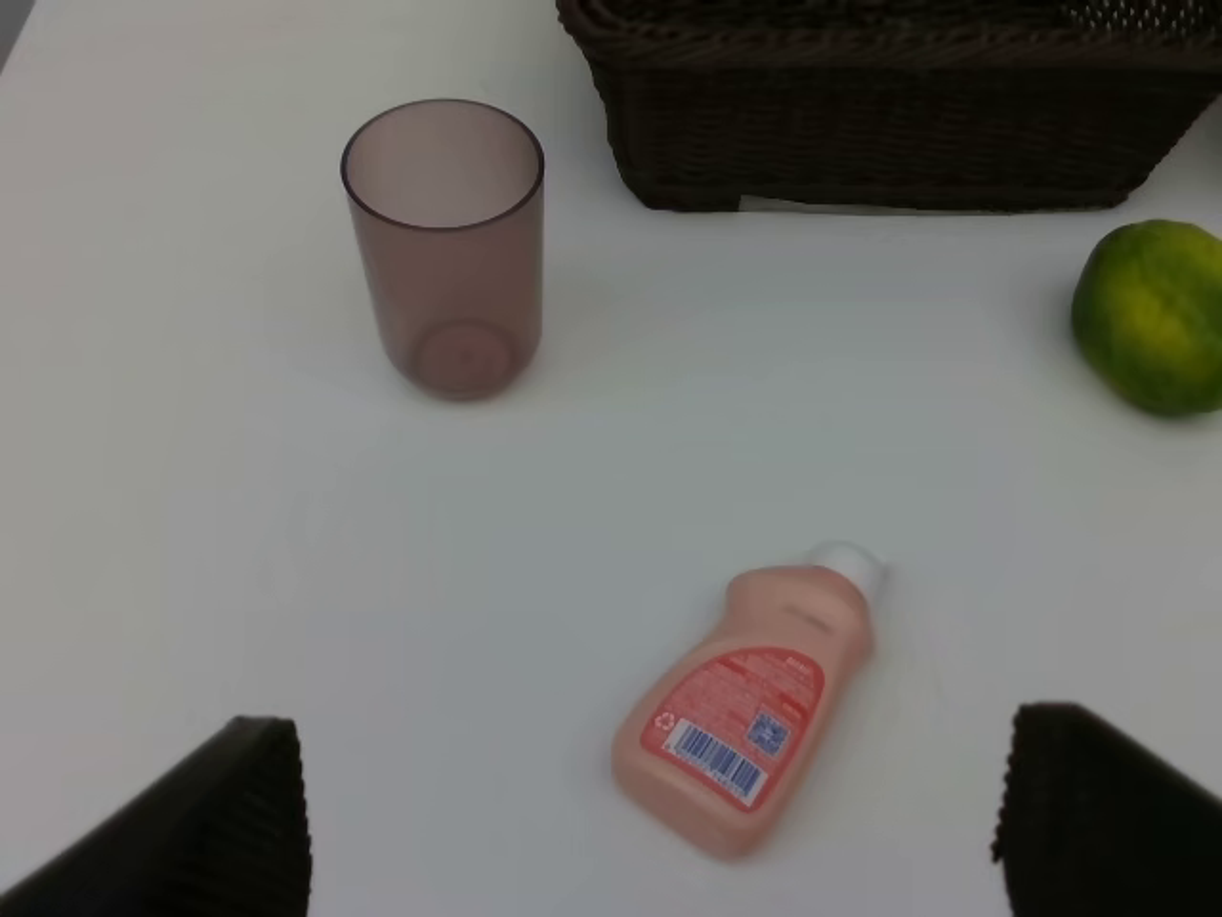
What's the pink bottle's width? Around 4.6 cm.
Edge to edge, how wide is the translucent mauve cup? Around 6.3 cm.
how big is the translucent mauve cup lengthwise Around 11.1 cm.
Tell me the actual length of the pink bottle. Around 11.5 cm.
